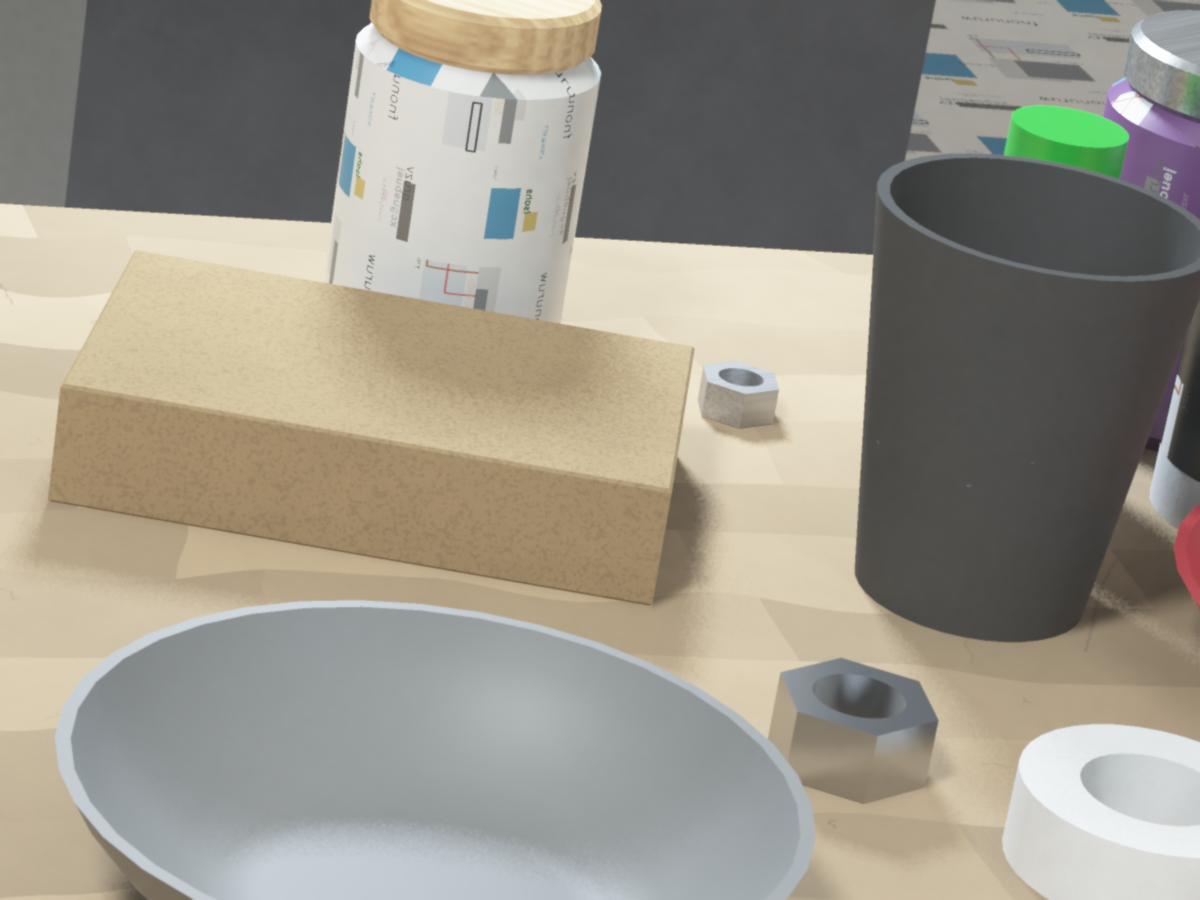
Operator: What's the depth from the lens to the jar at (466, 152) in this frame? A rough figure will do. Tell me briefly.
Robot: Somewhere near 41 inches.
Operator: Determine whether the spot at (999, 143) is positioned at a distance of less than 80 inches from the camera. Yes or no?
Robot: No
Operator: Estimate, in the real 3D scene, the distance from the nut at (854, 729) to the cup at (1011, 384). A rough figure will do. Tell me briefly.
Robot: Somewhere around 4 inches.
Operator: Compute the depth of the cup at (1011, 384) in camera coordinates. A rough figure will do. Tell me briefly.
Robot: Its depth is about 37 inches.
